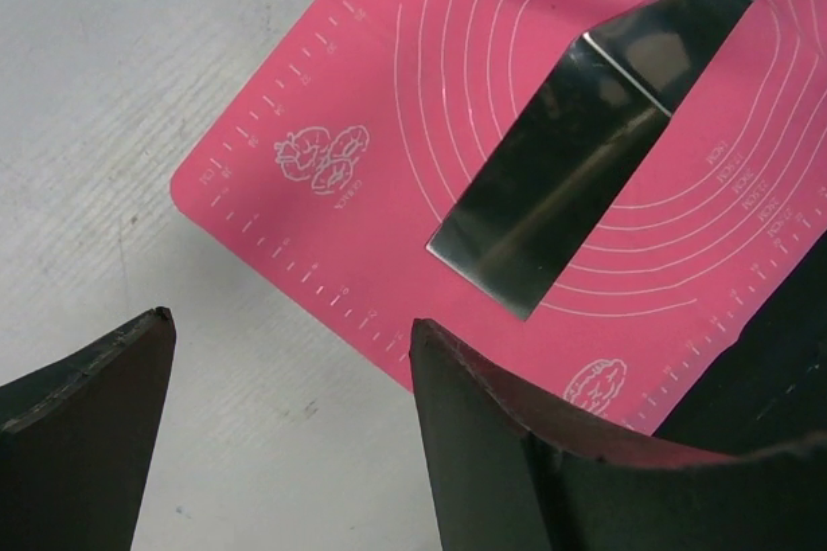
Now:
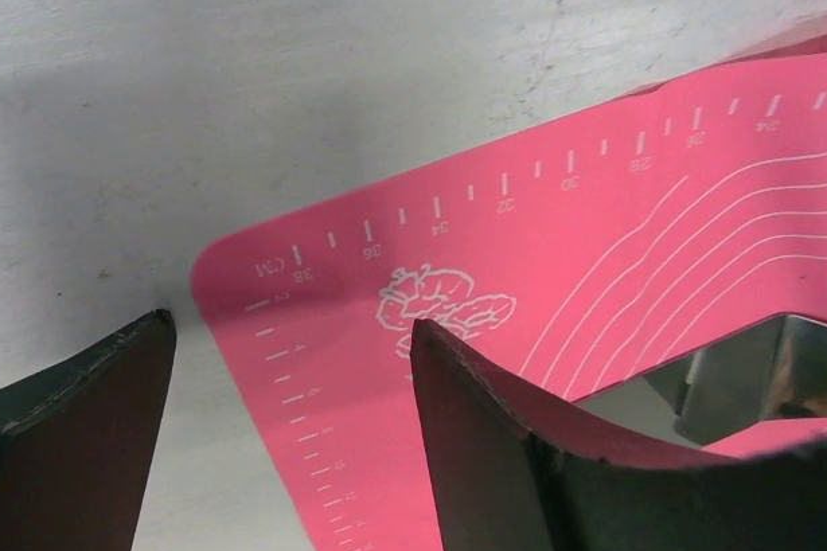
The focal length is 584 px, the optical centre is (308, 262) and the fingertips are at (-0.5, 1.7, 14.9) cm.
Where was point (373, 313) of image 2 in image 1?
[282, 175]
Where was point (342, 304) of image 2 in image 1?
[260, 178]
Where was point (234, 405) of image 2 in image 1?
[245, 270]
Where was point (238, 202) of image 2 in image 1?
[169, 150]
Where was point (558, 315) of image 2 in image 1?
[402, 121]
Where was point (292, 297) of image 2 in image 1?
[230, 187]
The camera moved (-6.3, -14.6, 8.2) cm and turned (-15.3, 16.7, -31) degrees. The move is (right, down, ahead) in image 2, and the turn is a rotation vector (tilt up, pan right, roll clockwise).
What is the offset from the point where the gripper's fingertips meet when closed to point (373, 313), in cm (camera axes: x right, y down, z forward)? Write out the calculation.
Same point in image 1: (282, 175)
Lens distortion: small
Without the rotation = (282, 175) rotated by (15.3, -16.7, 31) degrees = (204, -46)
Shift in y = -46 - 313 = -359 px
Pixels from centre = -46 - 262 = -308 px
Depth = (focal length * move down - pixels from centre * move ahead) / shift = (584 * (-14.6) - (-308) * 8.2) / (-359) = (-8526.4 - (-2525.6)) / (-359) = -6000.8 / (-359) = 16.7 cm
Right of the camera = (x - centre x) * depth / focal length = (373 - 308) * 16.7 / 584 = 1.9 cm
Down from the camera = (y - centre y) * depth / focal length = (313 - 262) * 16.7 / 584 = 1.5 cm
From the fingertips = (right, down, depth) - fingertips = (1.9, 1.5, 16.7) - (-0.5, 1.7, 14.9) = (2.4, -0.2, 1.8) cm
Would the fingertips close on that exact spot? maybe
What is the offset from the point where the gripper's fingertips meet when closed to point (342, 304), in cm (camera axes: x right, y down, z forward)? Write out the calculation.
Same point in image 1: (260, 178)
Lens distortion: small
Without the rotation = (260, 178) rotated by (15.3, -16.7, 31) degrees = (181, -60)
Shift in y = -60 - 304 = -364 px
Pixels from centre = -60 - 262 = -322 px
Depth = (focal length * move down - pixels from centre * move ahead) / shift = (584 * (-14.6) - (-322) * 8.2) / (-364) = (-8526.4 - (-2640.4)) / (-364) = -5886 / (-364) = 16.2 cm
Right of the camera = (x - centre x) * depth / focal length = (342 - 308) * 16.2 / 584 = 0.9 cm
Down from the camera = (y - centre y) * depth / focal length = (304 - 262) * 16.2 / 584 = 1.2 cm
From the fingertips = (right, down, depth) - fingertips = (0.9, 1.2, 16.2) - (-0.5, 1.7, 14.9) = (1.4, -0.5, 1.3) cm
Would the fingertips close on that exact spot? maybe
